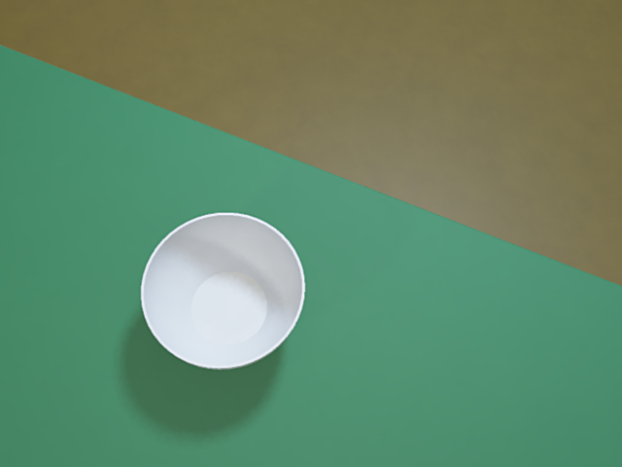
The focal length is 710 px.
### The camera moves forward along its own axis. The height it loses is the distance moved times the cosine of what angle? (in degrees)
23°.

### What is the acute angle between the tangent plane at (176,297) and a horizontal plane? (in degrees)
49°.

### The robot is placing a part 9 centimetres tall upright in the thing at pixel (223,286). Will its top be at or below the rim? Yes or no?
No.

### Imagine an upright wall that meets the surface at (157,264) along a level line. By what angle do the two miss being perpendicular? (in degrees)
77°.

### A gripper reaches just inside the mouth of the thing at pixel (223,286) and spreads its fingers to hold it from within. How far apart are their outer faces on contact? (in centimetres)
13 centimetres.

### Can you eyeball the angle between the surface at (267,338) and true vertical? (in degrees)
38°.

